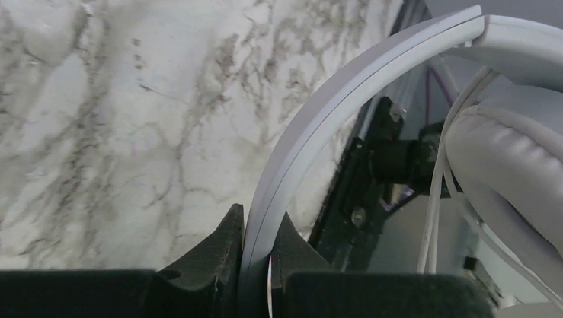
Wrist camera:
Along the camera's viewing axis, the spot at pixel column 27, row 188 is 211 millimetres out.
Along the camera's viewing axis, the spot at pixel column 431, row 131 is 409 millimetres out.
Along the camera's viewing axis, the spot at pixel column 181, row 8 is 285 millimetres out.
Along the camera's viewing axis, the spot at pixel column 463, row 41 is 85 millimetres out.
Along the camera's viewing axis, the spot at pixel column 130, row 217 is 257 millimetres out.
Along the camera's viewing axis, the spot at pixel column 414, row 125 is 588 millimetres out.
